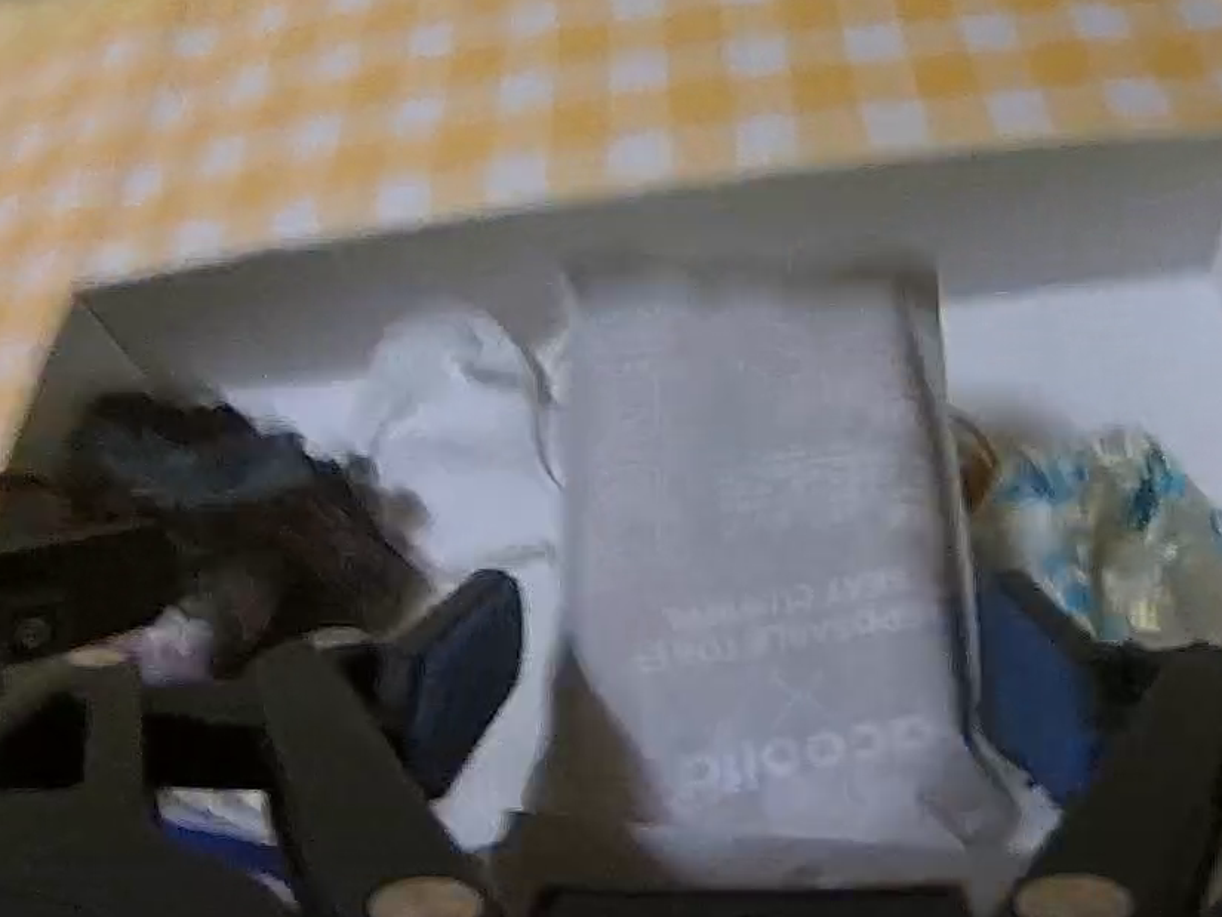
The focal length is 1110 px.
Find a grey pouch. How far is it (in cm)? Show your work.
Position in the image: (763, 569)
Edges: (564, 542), (962, 563)
Span in pixels = √((962 − 564)² + (563 − 542)²) = 399 px
Actual span ≈ 4.9 cm
Distance = focal length × actual span ÷ span in pixels = 1110 × 4.9 ÷ 399 = 13.6 cm
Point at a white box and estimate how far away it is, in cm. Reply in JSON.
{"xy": [1166, 288], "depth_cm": 27.6}
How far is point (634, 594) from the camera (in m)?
0.128
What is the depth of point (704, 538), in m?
0.131
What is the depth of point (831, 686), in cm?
12.0
